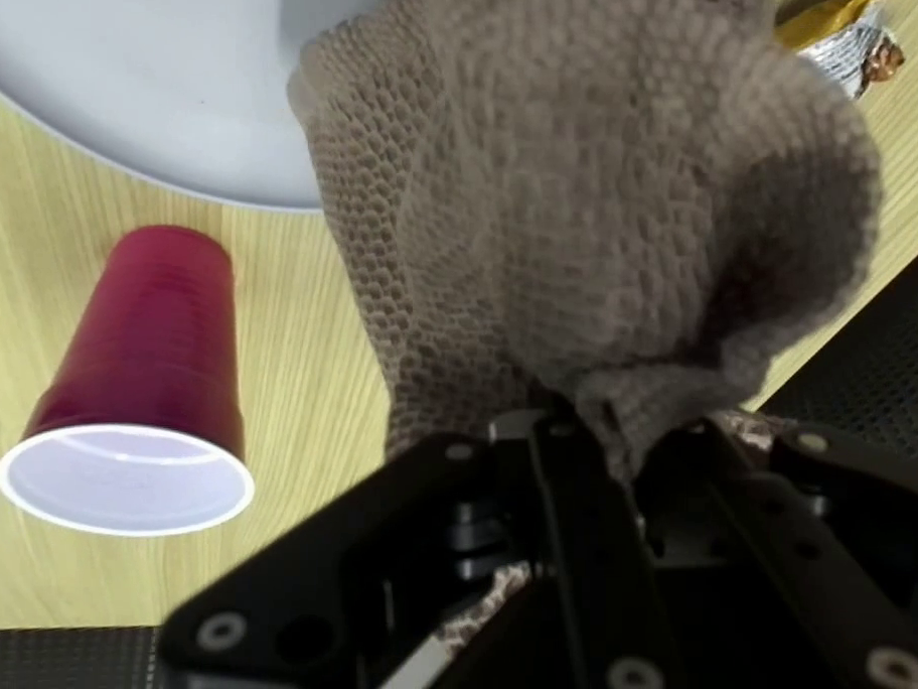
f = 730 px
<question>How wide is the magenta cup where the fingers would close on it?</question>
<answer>Approx. 78 mm.</answer>
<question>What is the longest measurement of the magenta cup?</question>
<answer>Approx. 128 mm.</answer>
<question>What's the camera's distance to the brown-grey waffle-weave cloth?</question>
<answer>Approx. 131 mm.</answer>
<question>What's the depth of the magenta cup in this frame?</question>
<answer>Approx. 287 mm.</answer>
